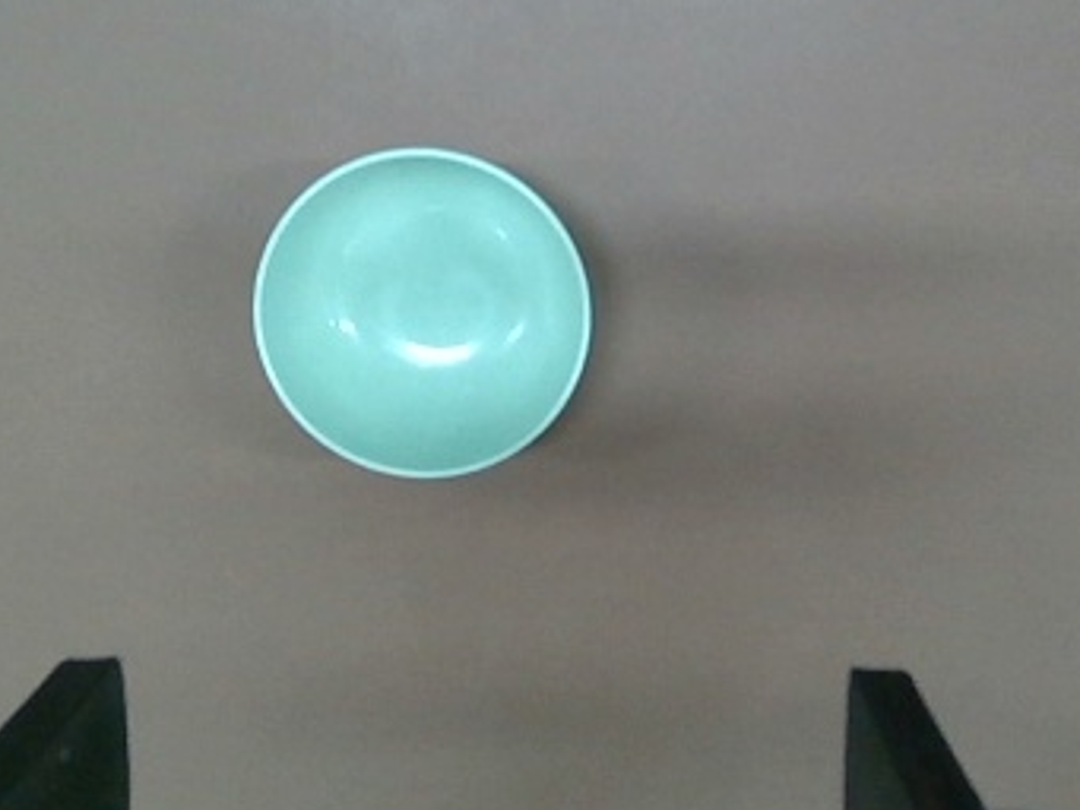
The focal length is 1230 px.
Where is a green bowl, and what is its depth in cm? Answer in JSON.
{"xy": [419, 292], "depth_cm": 53.9}
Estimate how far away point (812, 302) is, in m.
0.542
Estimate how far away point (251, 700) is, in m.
0.577
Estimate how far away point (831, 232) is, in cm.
53.7
